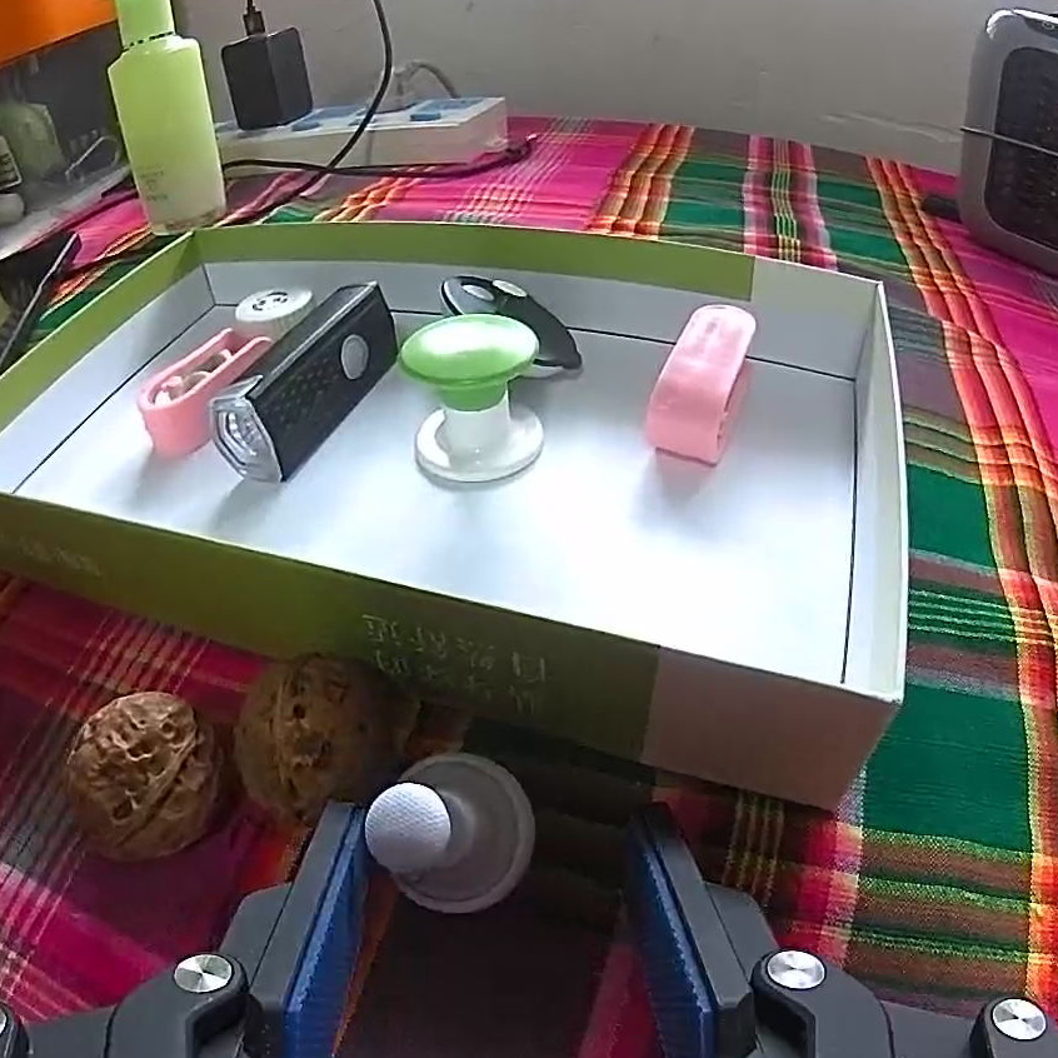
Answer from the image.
Operator: In an unaltered print of this photo, which half, left or right, should you tell a friend to check for the pink case at 699,389?
Robot: right
Operator: If a robot planned a grasp for the white knob at 408,829 assuming it was the size of the green-topped knob at 470,355, would it overestimate or underestimate the object's width?
Robot: overestimate
Operator: For a product photo, which of the white knob at 408,829 or the green-topped knob at 470,355 would fit in the smaller light tent?
Robot: the white knob
Operator: In a camera coordinate system whose z axis points into the scene, would the green-topped knob at 470,355 sit at a lower z than the white knob at 408,829?
Robot: no
